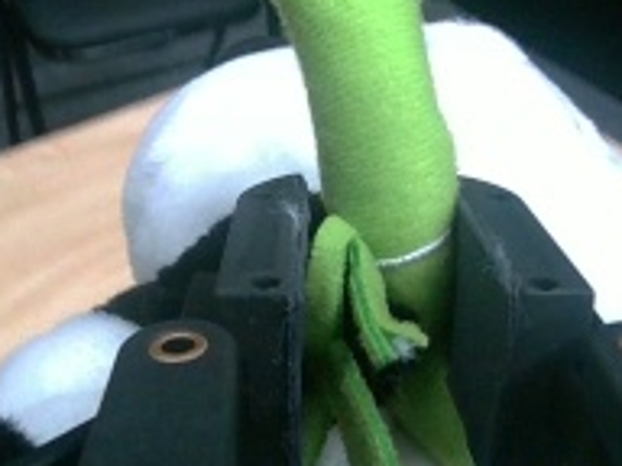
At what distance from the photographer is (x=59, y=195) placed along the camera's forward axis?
46.7cm

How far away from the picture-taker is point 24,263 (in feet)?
1.39

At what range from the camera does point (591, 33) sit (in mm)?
1068

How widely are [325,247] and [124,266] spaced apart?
0.35 m

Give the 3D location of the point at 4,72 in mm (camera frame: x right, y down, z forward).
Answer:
(-519, -272, 1180)

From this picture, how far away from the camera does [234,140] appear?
14.5 cm

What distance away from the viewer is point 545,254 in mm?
82

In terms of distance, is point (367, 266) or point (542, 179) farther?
point (542, 179)

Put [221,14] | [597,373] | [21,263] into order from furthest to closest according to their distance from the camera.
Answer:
[221,14], [21,263], [597,373]

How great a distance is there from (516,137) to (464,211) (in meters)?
0.04

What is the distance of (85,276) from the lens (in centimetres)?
42.0

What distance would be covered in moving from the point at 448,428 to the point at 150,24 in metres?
1.01

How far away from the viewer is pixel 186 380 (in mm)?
66

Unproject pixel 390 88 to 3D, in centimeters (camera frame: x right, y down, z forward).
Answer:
(1.0, -1.8, 8.5)

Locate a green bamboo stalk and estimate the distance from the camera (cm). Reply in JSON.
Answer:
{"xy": [367, 131], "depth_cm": 8.7}

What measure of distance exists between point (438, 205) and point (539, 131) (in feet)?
0.17

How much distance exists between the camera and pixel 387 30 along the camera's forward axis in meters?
0.08

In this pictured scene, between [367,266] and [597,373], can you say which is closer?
[597,373]
